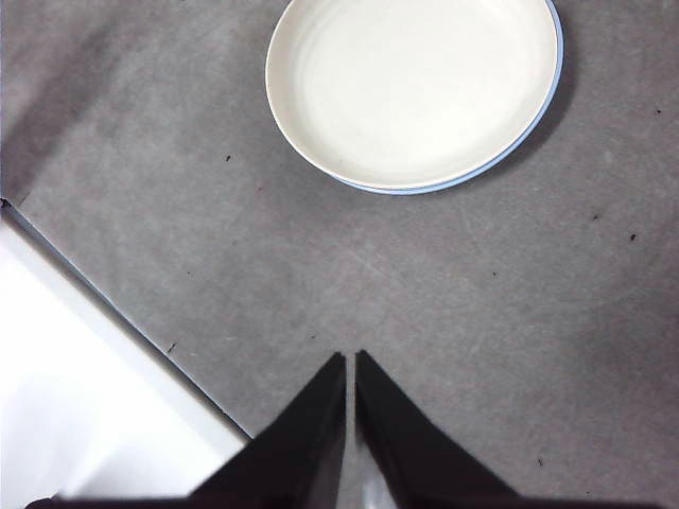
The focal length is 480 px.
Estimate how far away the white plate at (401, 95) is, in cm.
32.9
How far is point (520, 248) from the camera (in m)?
0.31
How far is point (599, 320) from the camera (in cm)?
29.1
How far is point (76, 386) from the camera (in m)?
0.38
